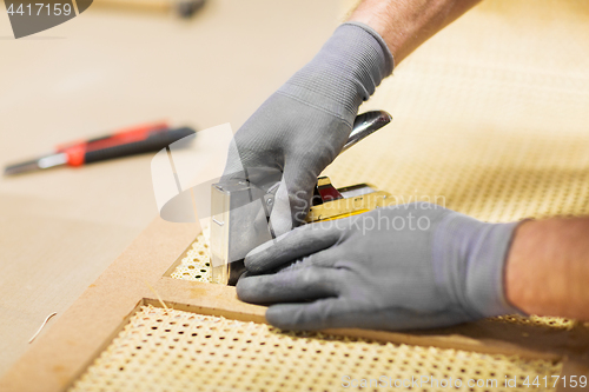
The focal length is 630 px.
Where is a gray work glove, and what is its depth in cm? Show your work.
Pixel: (383, 271)
Opposite edges: (237, 285), (503, 261)
Span in pixels = sqrt((503 - 237)^2 + (285 - 261)^2) = 267 px
True span ≈ 21.0 cm
Distance from the camera = focal length * true span / span in pixels = 630 * 21.0 / 267 = 49.6 cm
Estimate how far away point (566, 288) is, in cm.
45.6
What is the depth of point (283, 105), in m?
0.628
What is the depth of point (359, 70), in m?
0.660
